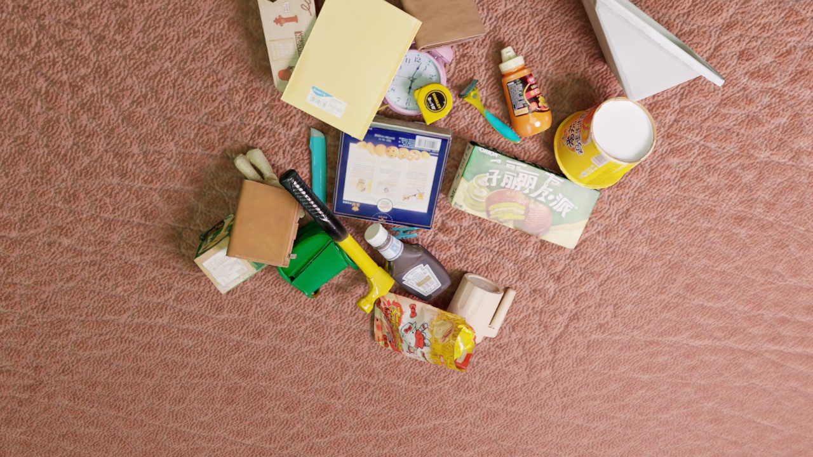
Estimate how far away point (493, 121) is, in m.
0.976
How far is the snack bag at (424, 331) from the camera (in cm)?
105.7
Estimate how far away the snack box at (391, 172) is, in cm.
99.8
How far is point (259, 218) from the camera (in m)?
0.957
